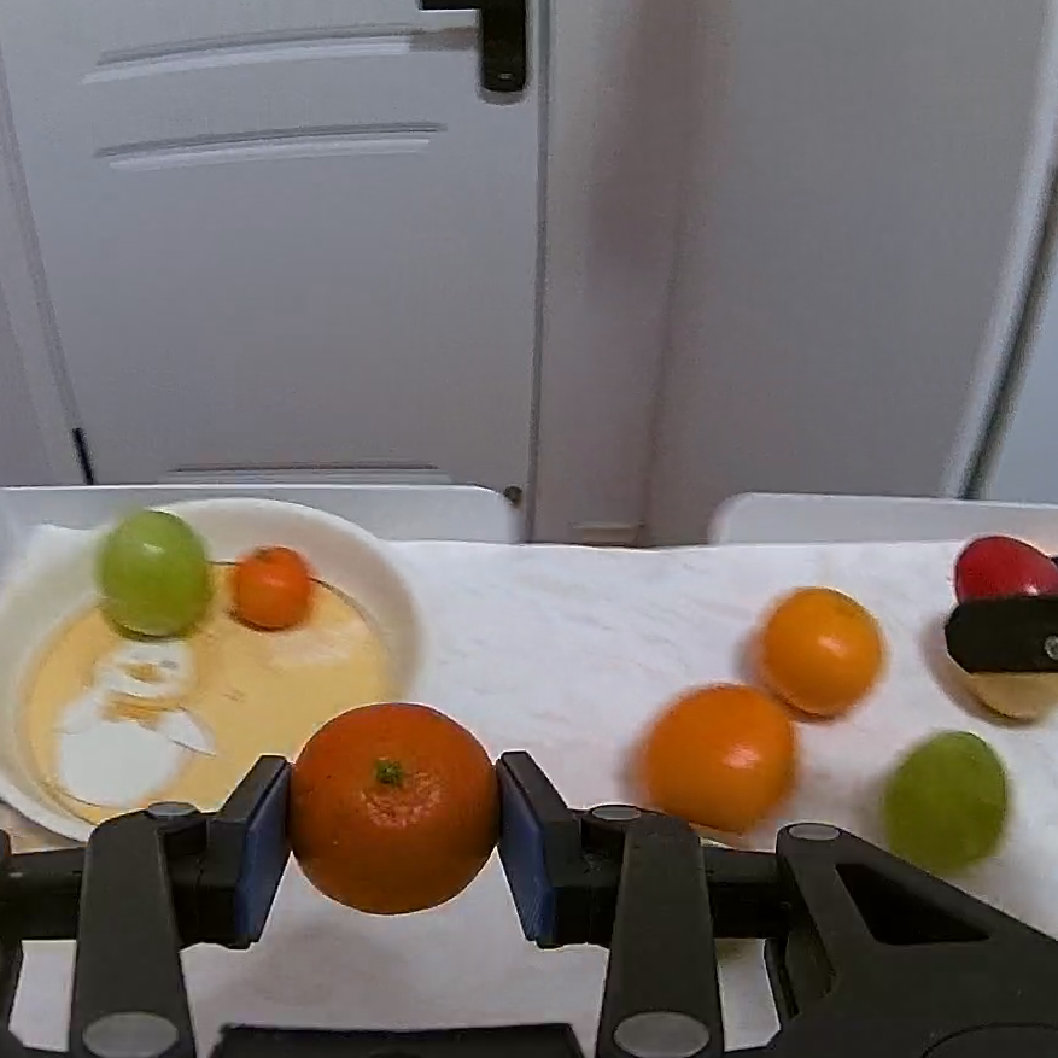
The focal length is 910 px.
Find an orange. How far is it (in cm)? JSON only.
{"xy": [392, 790], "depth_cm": 13.4}
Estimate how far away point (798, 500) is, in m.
0.424
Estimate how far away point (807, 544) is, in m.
0.438
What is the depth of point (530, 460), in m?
1.451
